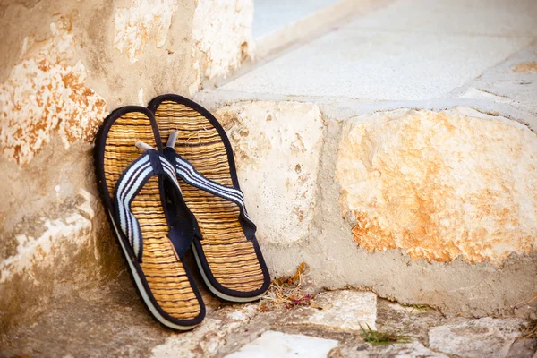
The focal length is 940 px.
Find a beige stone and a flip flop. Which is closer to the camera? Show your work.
Beige stone: pixel (277, 164), depth ≈ 121.6 cm
Flip flop: pixel (146, 215), depth ≈ 110.5 cm
Compare the depths: 110.5 < 121.6
Answer: flip flop
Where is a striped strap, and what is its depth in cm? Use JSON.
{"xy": [132, 190], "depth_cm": 108.6}
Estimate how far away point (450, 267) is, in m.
1.157
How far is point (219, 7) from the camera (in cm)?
134.6
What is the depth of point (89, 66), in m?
1.097
